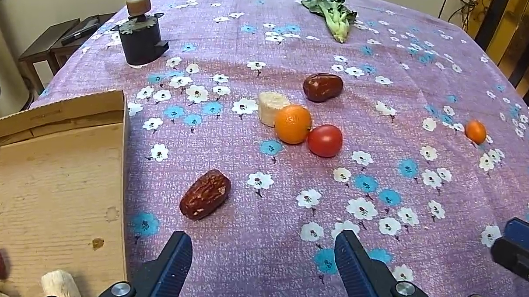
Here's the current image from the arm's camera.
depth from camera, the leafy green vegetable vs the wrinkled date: farther
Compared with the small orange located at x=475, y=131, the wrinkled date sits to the left in the photo.
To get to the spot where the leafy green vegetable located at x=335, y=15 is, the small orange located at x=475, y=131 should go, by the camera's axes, 15.2 cm to the left, 21.9 cm up and 13.9 cm forward.
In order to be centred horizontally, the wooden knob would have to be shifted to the right.
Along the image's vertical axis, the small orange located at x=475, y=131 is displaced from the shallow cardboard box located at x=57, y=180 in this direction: up.
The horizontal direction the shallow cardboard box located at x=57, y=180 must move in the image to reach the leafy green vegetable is right.
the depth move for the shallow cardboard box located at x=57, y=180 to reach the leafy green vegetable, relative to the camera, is farther
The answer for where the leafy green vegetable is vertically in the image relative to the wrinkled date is up.
